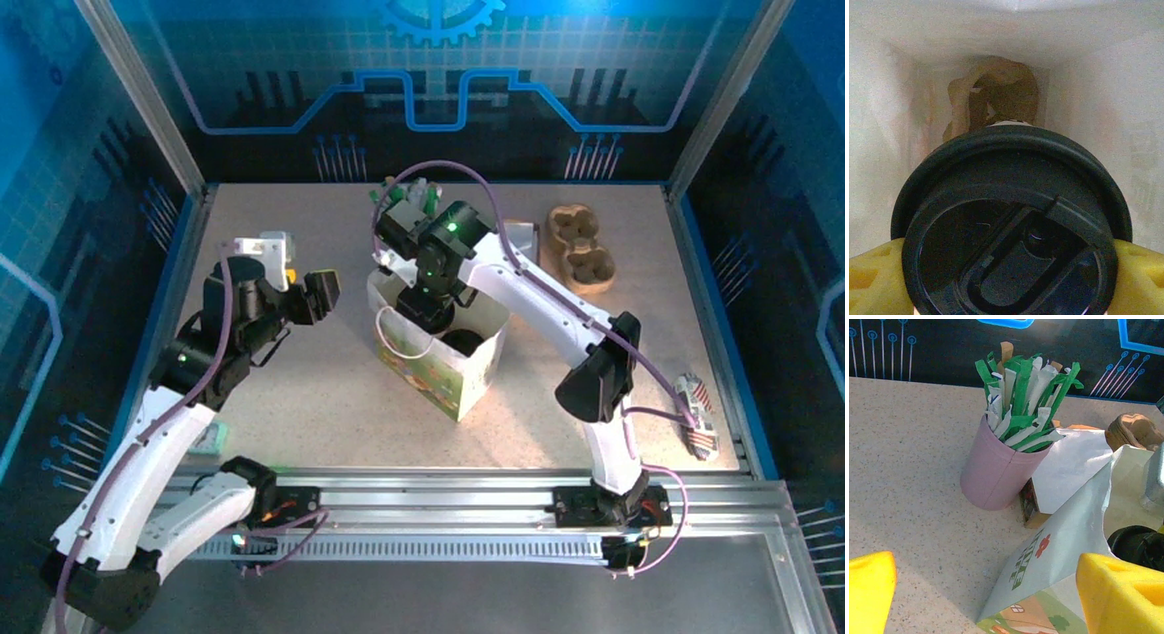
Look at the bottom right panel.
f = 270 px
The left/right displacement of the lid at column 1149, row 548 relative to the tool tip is 0.130 m to the right.
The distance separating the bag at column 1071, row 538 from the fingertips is 0.128 m.
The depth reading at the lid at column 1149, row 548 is 0.209 m.
